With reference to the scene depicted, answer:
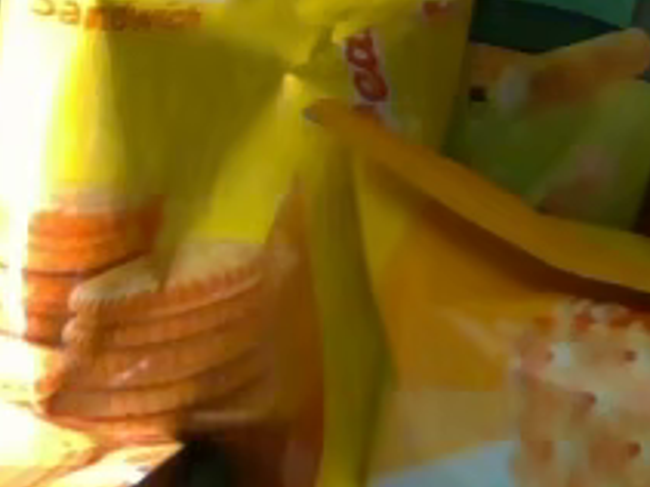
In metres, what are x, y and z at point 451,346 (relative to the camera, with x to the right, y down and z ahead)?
(0.010, 0.008, 0.080)

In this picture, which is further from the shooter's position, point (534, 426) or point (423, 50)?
point (423, 50)

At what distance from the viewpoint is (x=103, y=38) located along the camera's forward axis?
7.8 centimetres

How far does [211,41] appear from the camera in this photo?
8.4 cm

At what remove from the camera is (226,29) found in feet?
0.275

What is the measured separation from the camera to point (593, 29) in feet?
0.352

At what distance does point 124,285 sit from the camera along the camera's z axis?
88 millimetres

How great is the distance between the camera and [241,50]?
86mm

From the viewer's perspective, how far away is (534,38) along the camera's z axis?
10.8 cm

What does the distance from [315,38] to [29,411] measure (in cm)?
3.9

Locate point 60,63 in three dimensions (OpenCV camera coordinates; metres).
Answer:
(-0.019, -0.014, 0.078)

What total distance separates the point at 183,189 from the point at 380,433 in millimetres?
26

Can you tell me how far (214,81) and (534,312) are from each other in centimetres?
3.3

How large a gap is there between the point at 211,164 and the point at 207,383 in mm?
19

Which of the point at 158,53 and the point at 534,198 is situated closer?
the point at 158,53

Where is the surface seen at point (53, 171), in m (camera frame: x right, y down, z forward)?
(-0.020, -0.006, 0.081)

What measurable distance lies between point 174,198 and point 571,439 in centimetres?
3.8

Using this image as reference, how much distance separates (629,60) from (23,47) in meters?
0.064

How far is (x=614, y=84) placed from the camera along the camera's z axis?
10.8 cm

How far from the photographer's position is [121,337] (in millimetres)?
90
